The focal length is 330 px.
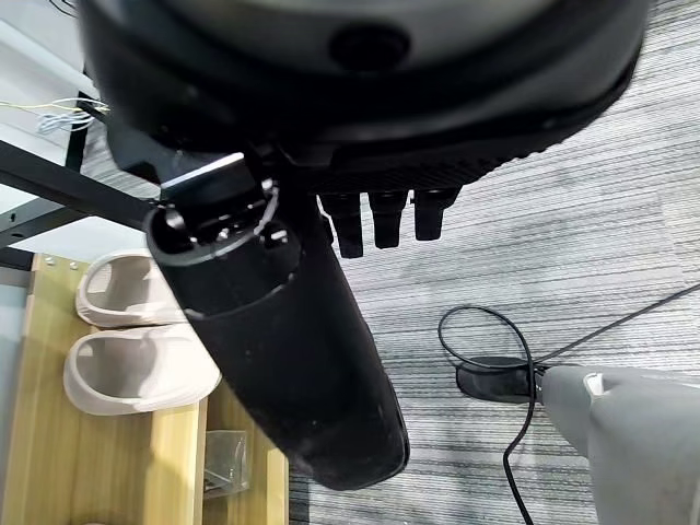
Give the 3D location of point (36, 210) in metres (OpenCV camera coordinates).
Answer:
(-0.297, -0.060, 0.313)

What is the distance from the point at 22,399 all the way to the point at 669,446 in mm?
578

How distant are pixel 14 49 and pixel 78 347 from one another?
3.370ft

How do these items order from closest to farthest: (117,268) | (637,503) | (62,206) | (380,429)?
(380,429), (637,503), (62,206), (117,268)

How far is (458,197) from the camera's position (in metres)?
0.624

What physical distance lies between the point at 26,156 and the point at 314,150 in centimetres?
34.0

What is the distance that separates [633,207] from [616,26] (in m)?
0.617

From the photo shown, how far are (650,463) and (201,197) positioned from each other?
185 millimetres

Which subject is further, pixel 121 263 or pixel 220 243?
pixel 121 263

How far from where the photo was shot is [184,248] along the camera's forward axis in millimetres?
70

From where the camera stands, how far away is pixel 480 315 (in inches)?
22.47

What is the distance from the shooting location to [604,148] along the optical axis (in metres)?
0.544

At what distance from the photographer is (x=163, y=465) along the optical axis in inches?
14.95

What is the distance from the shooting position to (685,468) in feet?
0.368

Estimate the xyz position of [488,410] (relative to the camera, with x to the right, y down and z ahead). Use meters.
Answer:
(0.228, 0.224, 0.542)

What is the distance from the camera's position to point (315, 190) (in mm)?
79

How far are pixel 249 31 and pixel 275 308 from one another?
0.167 feet

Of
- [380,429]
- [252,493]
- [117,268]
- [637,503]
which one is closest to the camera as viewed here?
[380,429]

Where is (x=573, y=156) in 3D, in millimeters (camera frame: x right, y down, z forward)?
(379, -197, 559)

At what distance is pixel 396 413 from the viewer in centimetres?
11.6

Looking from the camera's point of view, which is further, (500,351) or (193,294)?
(500,351)

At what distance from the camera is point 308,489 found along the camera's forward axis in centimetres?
61.6
